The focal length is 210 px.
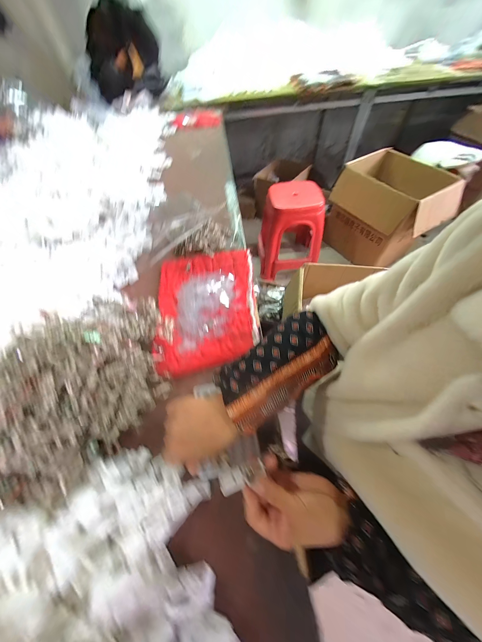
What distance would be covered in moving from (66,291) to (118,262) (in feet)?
0.437

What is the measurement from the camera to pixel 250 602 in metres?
0.244

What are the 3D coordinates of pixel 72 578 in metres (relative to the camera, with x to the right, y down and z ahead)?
(-0.180, 0.276, 0.223)

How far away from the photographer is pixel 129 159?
0.819 m

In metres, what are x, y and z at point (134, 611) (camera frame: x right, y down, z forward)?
(-0.113, 0.310, 0.221)

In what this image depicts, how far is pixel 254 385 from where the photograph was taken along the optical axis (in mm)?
264

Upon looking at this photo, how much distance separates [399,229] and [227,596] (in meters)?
1.539

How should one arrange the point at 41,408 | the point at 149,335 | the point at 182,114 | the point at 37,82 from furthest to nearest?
the point at 37,82, the point at 182,114, the point at 149,335, the point at 41,408

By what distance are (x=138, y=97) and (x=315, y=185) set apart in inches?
40.81

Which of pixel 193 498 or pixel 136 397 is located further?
pixel 136 397

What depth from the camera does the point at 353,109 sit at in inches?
57.25

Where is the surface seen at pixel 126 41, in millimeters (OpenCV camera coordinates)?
(-551, -1346, 1002)

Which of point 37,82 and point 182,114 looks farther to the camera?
point 37,82

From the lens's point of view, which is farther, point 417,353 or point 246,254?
point 246,254

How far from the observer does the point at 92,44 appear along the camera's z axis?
1.025 metres

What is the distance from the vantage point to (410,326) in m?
0.201

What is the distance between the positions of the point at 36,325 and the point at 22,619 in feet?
1.224

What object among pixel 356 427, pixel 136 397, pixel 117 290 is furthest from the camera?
pixel 117 290

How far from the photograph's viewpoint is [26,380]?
277 millimetres

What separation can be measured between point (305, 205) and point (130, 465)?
1233 mm

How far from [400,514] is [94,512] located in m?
0.347

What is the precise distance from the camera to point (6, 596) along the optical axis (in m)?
0.203

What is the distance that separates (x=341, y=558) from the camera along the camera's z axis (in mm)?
222
